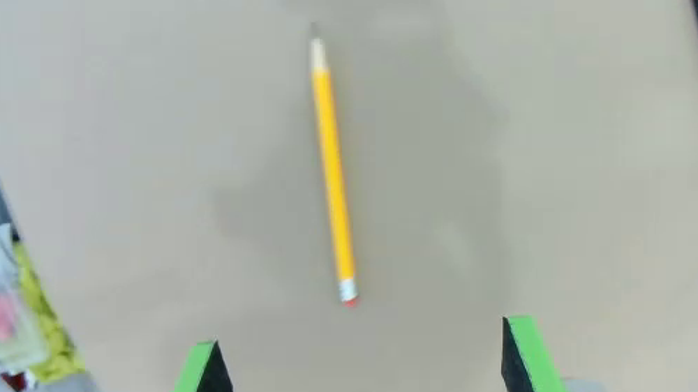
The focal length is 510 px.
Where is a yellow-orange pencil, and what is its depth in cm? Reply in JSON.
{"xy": [331, 177], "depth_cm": 27.5}
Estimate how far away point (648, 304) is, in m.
0.292
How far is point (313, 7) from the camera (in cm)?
25.8
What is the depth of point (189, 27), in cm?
26.4
